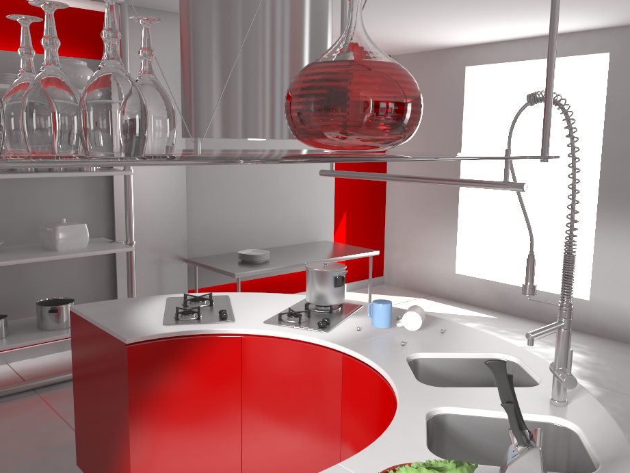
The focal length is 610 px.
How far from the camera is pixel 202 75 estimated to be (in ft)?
7.72

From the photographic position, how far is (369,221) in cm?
685

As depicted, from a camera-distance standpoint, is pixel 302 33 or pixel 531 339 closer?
pixel 531 339

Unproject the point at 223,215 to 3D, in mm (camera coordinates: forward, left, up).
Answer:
(5196, 787, 176)

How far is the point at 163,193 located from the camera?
472 cm

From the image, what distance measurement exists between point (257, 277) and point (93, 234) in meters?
1.59

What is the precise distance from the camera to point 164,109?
0.63m

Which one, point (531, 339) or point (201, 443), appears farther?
point (201, 443)

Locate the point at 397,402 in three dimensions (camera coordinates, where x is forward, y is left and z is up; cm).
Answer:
(182, -25, -49)

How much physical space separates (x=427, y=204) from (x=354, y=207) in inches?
30.9

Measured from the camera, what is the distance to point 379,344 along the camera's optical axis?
2.32 meters

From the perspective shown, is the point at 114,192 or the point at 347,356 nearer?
the point at 347,356

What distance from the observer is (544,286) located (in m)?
5.83

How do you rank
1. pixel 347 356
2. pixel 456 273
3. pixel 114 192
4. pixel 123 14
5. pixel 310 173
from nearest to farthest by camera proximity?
1. pixel 347 356
2. pixel 123 14
3. pixel 114 192
4. pixel 310 173
5. pixel 456 273

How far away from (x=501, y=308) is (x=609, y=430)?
4.46 meters

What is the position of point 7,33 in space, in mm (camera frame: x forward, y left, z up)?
(4180, 2135, 1412)

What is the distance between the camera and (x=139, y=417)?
242cm

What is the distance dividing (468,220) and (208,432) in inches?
176

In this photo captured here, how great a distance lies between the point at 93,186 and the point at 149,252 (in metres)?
0.66

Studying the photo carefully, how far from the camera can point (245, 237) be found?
5.37 m

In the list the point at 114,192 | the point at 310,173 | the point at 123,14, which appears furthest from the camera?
the point at 310,173

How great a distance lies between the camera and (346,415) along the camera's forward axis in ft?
7.57

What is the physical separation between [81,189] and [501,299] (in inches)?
157
